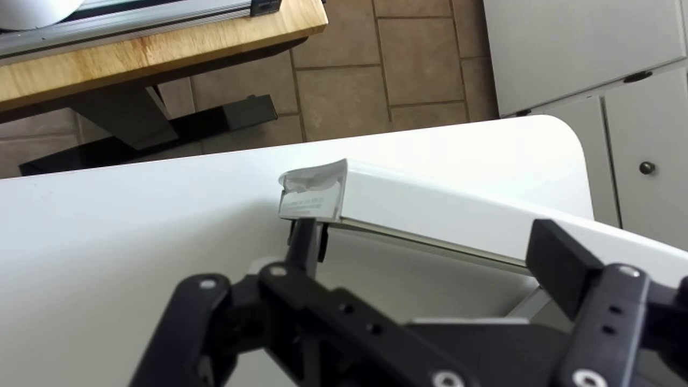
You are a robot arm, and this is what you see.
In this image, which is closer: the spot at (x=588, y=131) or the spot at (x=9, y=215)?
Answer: the spot at (x=9, y=215)
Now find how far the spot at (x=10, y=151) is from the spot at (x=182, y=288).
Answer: 127.2 cm
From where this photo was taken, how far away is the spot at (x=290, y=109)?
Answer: 129.2 cm
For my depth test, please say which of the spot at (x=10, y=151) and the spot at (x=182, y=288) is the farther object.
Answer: the spot at (x=10, y=151)
